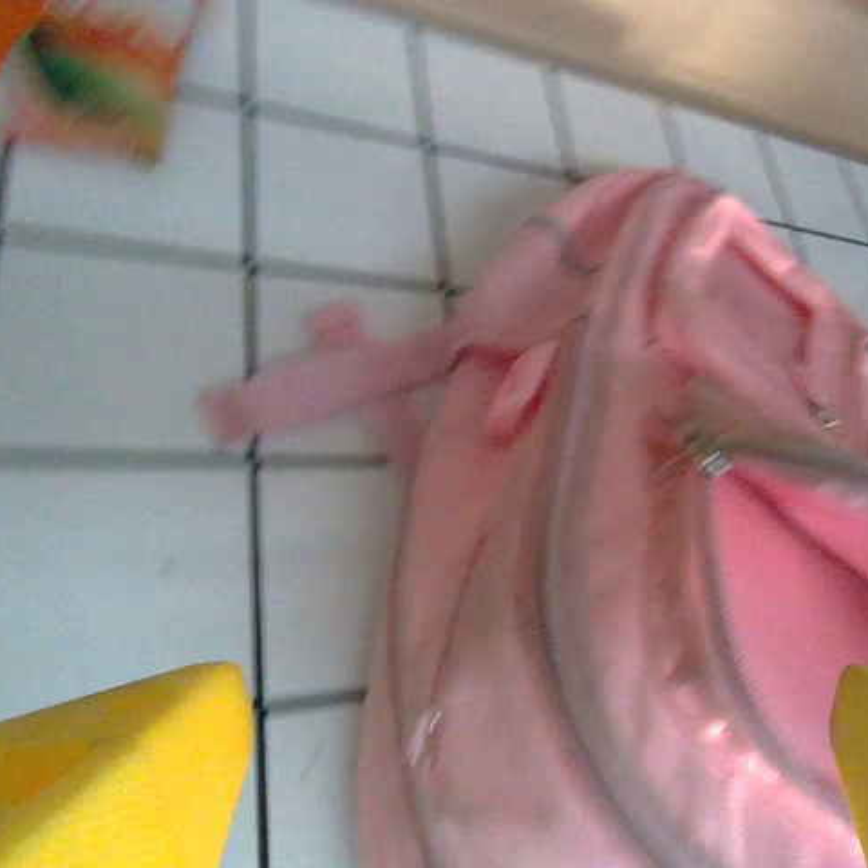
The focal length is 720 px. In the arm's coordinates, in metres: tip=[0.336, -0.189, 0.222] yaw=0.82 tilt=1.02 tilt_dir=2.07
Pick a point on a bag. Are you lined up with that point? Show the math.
Bag: at (698, 498)
Where the gripper would land if lowered straight down: (271, 766)
Offset right in the image ≈ 0.086 m
Offset up in the image ≈ 0.068 m
Image right, in the arm's axes = (cos(yaw), sin(yaw)) = (cos(0.82), sin(0.82)) = (0.682, 0.731)
Image up, in the arm's axes = (-sin(yaw), cos(yaw)) = (-0.731, 0.682)
Move = offset right × image right + offset up × image up = 0.086 × (0.682, 0.731) + 0.068 × (-0.731, 0.682) = (0.009, 0.109) m
Target = tip + move = (0.336, -0.189) + (0.009, 0.109) = (0.345, -0.080) m
Length of the move = √(0.009² + 0.109²) = 0.109 m
Lined up (within 0.02 m)? 0.109 ≥ 0.02, so no
